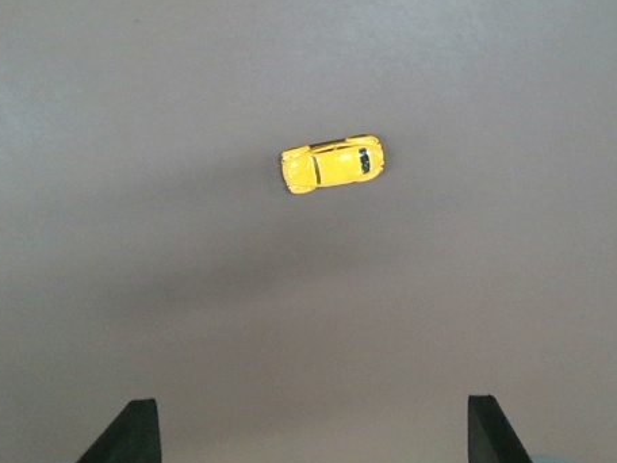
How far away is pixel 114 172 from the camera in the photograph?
58.5 centimetres

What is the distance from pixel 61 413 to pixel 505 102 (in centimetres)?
64.1

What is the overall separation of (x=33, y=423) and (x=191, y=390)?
205 millimetres

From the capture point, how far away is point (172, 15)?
53.5 cm

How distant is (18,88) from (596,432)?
78.0 centimetres

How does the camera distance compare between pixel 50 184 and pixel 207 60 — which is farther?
pixel 50 184

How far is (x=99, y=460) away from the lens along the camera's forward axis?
4.80 inches

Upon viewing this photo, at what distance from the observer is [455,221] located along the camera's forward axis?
573mm

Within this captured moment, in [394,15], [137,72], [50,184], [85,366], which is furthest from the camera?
[85,366]

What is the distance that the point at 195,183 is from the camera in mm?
582

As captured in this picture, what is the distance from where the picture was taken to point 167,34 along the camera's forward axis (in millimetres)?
541

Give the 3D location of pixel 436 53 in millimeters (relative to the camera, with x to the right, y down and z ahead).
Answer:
(132, -184, 526)

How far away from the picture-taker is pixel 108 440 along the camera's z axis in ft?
0.434

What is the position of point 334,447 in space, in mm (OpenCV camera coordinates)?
(34, 270, 664)

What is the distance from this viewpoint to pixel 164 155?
0.576 meters

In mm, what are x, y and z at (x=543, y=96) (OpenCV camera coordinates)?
(248, -142, 529)

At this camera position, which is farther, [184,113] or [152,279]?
[152,279]

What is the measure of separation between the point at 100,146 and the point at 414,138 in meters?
0.338

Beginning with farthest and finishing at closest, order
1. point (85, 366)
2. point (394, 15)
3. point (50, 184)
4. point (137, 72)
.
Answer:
point (85, 366)
point (50, 184)
point (137, 72)
point (394, 15)

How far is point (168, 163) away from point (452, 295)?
351mm

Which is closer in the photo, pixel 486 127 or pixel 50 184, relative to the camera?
pixel 486 127

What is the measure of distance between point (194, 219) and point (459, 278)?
0.307 m

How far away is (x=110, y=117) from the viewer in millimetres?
569
